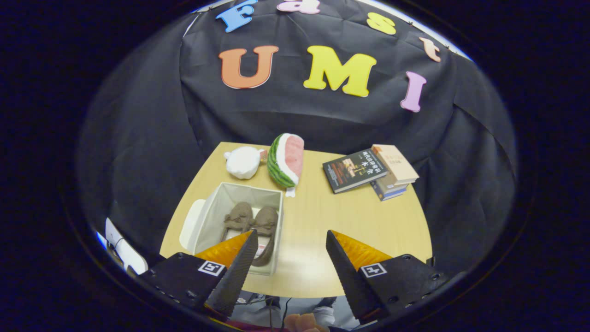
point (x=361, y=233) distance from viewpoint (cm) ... 47.4
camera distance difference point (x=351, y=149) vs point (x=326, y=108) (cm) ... 17.6
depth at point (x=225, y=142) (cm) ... 88.9
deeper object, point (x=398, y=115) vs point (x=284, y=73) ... point (x=398, y=115)
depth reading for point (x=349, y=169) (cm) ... 64.1
